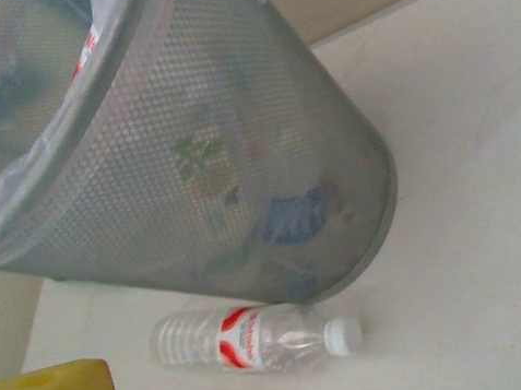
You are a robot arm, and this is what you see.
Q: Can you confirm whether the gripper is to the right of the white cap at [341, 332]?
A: No.
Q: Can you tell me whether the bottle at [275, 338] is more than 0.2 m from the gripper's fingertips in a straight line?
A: Yes.
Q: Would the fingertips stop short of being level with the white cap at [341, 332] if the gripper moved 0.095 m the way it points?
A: Yes.
